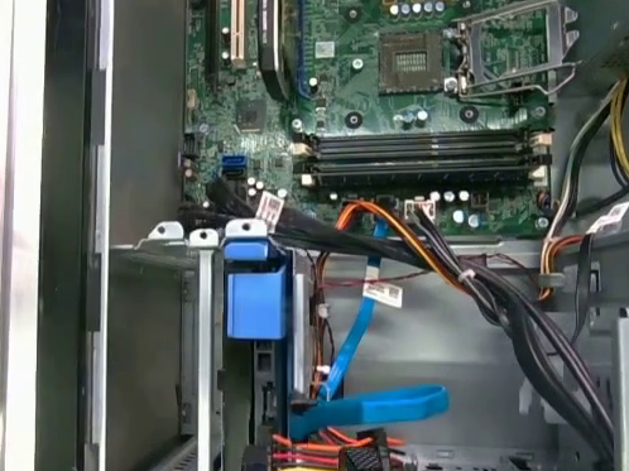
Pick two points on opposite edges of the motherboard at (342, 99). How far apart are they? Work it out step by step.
True size ~ 24.8 cm
Edge pixels: (186, 96), (550, 103)
Apparent size = sqrt((550 - 186)**2 + (103 - 96)**2) = 364 px
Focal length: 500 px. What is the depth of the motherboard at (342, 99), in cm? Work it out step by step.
Distance from the camera = focal length * true size / apparent size = 500 * 24.8 / 364 = 34.1 cm
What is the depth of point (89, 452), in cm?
20.2
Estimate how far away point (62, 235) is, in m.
0.202
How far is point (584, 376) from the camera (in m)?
0.225
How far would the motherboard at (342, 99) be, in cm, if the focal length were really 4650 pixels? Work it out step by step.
Distance from the camera = focal length * true size / apparent size = 4650 * 24.8 / 364 = 316.8 cm
